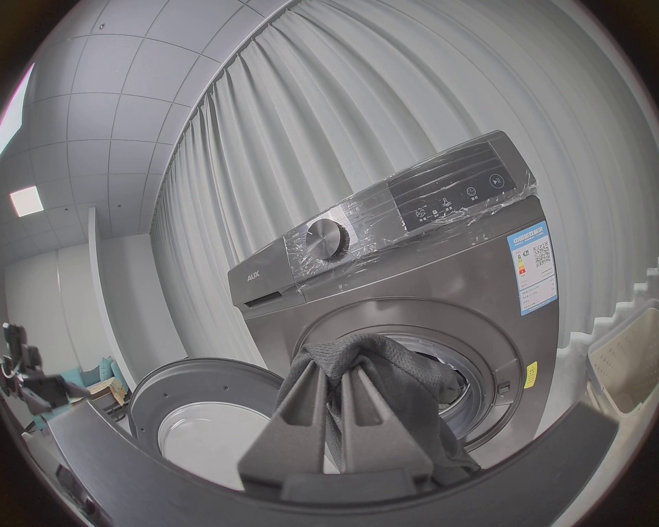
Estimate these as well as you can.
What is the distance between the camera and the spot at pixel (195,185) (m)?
approx. 1.397 metres
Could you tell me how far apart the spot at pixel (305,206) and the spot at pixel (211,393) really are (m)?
approx. 0.843 metres
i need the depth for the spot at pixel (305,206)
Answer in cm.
approx. 89.2 centimetres
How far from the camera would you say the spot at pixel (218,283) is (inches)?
approx. 54.8 inches
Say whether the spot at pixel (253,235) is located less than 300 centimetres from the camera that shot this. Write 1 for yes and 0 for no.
1
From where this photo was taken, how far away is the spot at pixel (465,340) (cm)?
approx. 21.0 centimetres
